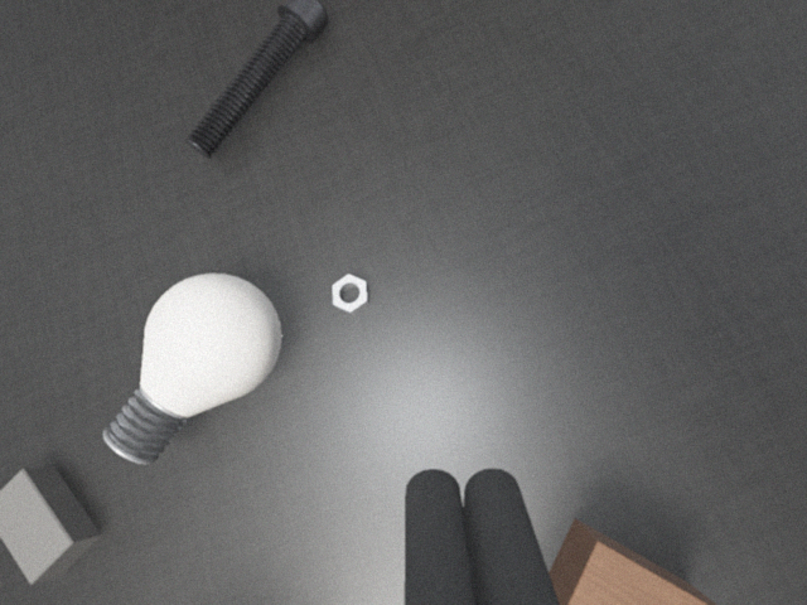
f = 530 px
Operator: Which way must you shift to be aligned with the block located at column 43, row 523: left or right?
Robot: Left.
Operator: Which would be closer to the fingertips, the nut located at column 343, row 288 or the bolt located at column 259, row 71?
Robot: The nut.
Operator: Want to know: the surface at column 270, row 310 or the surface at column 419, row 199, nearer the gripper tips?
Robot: The surface at column 270, row 310.
